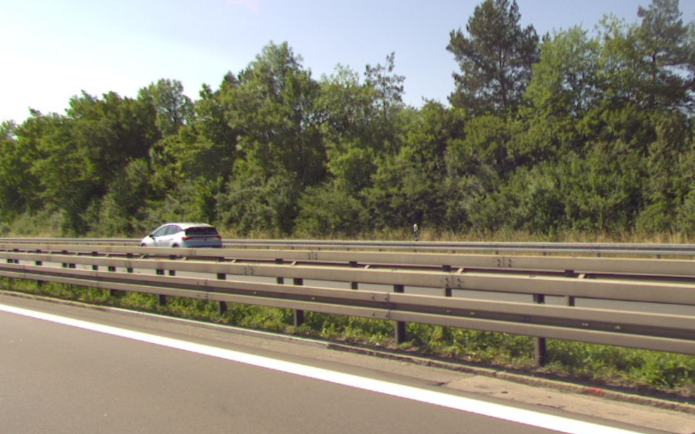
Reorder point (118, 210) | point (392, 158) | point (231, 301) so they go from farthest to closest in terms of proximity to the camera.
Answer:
point (118, 210)
point (392, 158)
point (231, 301)

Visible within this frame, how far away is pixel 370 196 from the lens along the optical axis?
36.4 m

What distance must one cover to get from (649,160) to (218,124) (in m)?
33.2

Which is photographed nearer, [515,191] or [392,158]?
[515,191]

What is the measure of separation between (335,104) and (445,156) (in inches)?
308

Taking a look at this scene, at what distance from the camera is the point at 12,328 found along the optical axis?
11.8 meters

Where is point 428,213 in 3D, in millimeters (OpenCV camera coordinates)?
(3954, -146, 33792)

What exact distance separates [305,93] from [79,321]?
30662mm

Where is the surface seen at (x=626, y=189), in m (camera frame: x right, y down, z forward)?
(10.69, -1.02, 25.84)

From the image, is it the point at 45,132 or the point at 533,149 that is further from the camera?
the point at 45,132

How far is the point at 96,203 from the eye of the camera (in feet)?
216

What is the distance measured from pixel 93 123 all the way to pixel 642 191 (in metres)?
49.6

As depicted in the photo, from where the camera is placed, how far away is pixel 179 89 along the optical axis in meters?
58.6

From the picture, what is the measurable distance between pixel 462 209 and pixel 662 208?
9.73 m

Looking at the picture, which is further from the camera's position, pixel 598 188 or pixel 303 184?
pixel 303 184

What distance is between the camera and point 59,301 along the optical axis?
15438mm

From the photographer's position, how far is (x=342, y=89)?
41286 millimetres

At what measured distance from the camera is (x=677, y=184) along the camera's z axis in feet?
80.2

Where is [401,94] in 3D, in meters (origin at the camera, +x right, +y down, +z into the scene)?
(3.46, -7.53, 44.43)

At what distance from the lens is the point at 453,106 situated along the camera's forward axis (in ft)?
120

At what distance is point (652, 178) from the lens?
2533 cm

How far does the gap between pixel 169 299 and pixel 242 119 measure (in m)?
31.7

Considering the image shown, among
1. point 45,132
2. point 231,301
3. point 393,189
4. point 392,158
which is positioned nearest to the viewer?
point 231,301
